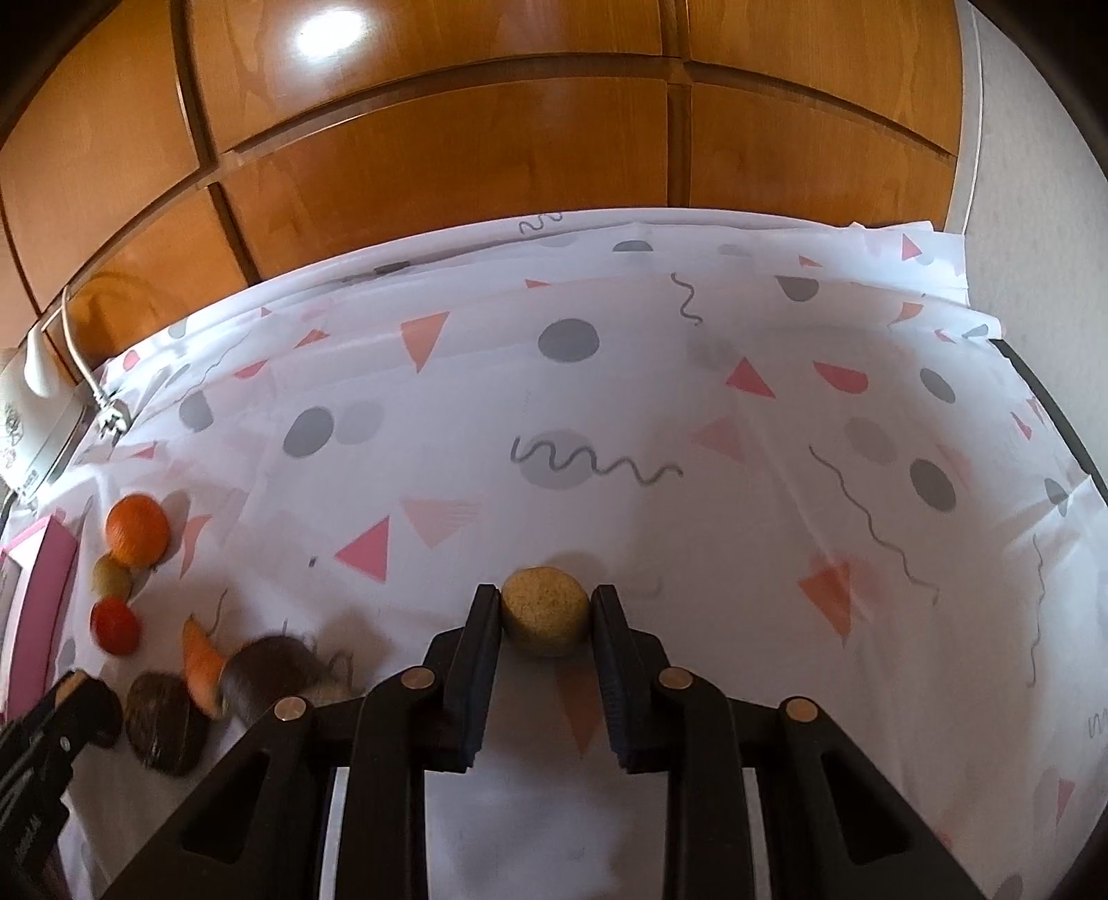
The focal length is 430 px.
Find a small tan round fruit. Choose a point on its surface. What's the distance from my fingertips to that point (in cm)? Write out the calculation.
Where the fingertips would meet: at (547, 600), depth ≈ 12.9 cm
Small tan round fruit: at (546, 618), depth ≈ 10.9 cm
Ahead = object depth - fingertip depth = 10.9 - 12.9 = -2.0 cm
Right of the fingertips ≈ 0.0 cm
Down from the fingertips ≈ -0.1 cm
Straight-line distance = sqrt(ahead^2 + right^2 + down^2) = sqrt((-2.0)^2 + 0.0^2 + (-0.1)^2) = 2.0 cm
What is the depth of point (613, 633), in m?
0.091
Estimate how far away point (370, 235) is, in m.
0.291
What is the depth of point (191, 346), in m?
0.281
